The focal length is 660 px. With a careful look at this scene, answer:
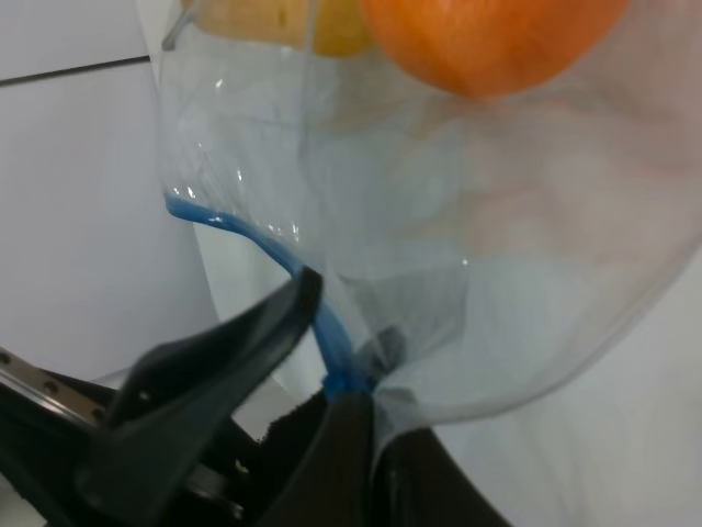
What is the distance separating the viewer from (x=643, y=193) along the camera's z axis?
0.568 feet

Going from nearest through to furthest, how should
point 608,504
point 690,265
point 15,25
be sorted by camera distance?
point 690,265
point 608,504
point 15,25

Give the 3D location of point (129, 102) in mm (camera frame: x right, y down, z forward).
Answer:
(-231, -175, 706)

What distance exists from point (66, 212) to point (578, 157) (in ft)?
2.103

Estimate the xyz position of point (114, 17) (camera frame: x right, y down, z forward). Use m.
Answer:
(-0.237, -0.254, 0.677)

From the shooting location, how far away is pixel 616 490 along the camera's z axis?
220 millimetres

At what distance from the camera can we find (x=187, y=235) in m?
0.773

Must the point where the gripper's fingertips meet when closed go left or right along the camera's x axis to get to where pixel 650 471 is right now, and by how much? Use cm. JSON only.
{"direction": "right", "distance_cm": 8.8}

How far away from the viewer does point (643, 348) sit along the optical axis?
18.8cm

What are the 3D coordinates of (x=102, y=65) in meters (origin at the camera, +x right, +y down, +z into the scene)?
(-0.254, -0.209, 0.689)

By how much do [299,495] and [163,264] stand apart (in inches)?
28.44

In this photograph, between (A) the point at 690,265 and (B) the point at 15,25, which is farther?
(B) the point at 15,25

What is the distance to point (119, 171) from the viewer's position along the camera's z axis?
0.721m

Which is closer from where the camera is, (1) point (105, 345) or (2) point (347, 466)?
(2) point (347, 466)

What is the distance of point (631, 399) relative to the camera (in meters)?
0.198

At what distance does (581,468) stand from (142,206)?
61.4cm

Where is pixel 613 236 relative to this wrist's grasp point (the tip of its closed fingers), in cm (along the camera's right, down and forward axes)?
(6.9, -3.9, 6.4)

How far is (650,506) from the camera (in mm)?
209

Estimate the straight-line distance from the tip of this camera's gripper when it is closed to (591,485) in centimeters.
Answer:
14.3

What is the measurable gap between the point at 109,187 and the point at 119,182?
0.011m

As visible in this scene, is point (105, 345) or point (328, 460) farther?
point (105, 345)

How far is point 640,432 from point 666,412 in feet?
0.047

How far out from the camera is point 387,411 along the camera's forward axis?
0.106 metres

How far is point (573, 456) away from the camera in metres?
0.229

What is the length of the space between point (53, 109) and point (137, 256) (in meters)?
0.178

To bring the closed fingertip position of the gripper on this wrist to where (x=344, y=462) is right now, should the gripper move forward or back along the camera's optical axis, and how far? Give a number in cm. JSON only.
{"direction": "back", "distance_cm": 2.9}

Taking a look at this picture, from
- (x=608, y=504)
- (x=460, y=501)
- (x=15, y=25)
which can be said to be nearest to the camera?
(x=460, y=501)
